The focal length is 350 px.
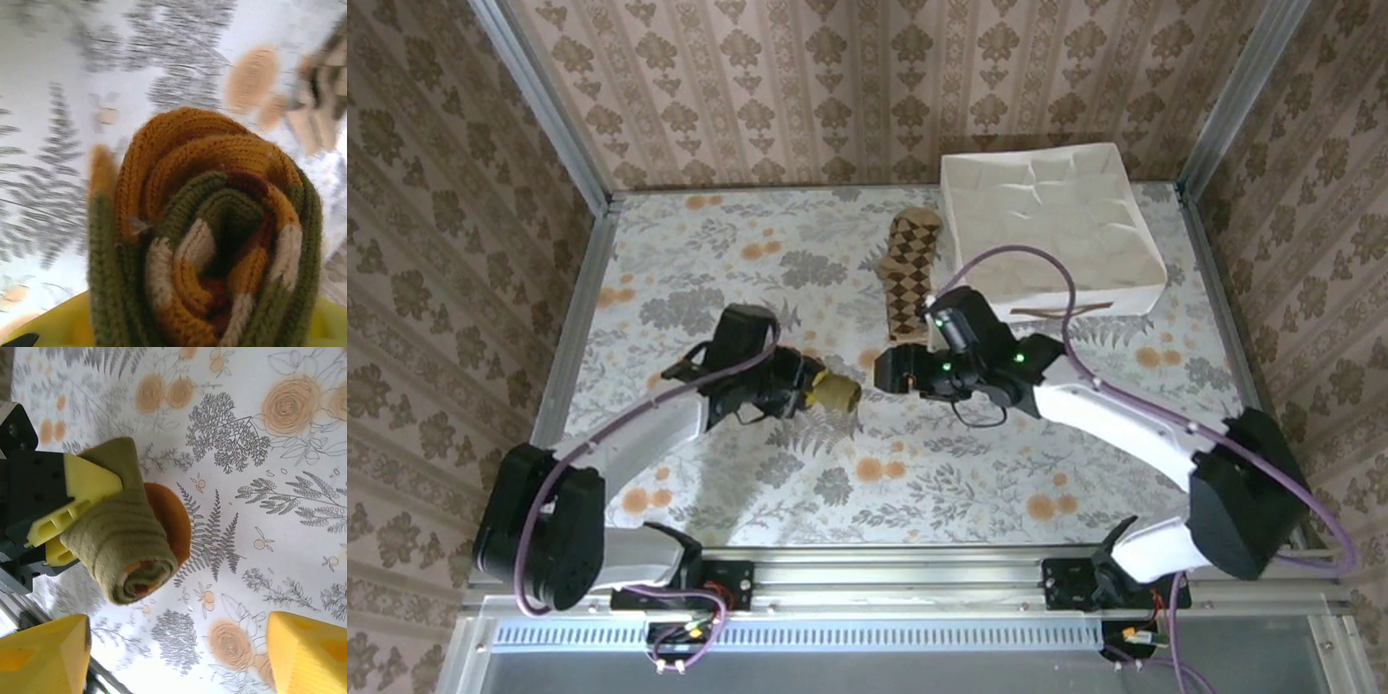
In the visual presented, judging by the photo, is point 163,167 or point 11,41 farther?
point 11,41

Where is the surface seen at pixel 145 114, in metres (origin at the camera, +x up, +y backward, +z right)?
(0.027, -0.160, -0.013)

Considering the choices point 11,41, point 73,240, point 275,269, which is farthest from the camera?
point 73,240

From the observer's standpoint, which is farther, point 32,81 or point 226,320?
point 32,81

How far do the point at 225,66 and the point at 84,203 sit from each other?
0.10 m

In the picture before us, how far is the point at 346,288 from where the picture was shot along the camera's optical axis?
698 millimetres

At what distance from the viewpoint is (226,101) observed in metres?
0.19

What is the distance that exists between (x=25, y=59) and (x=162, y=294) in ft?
0.30

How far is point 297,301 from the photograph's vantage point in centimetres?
6.3

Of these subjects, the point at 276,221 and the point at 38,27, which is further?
the point at 38,27

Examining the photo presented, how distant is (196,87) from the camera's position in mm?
171

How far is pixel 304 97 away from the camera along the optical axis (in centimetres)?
22.3

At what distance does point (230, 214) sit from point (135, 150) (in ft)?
0.08

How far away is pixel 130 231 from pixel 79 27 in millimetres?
83

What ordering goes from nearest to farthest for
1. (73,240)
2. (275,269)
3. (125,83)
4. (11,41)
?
(275,269) → (11,41) → (125,83) → (73,240)

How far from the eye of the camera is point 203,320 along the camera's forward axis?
0.06m

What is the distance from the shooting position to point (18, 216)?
0.488 ft

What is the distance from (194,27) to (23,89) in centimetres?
7.5

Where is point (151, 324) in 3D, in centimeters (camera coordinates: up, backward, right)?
(-2.7, -6.3, -0.4)

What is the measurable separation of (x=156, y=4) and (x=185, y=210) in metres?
0.09

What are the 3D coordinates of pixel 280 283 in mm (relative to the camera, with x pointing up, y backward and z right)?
(-20, -62, 19)

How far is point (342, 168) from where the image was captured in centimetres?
40.1

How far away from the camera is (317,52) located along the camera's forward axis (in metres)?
0.22
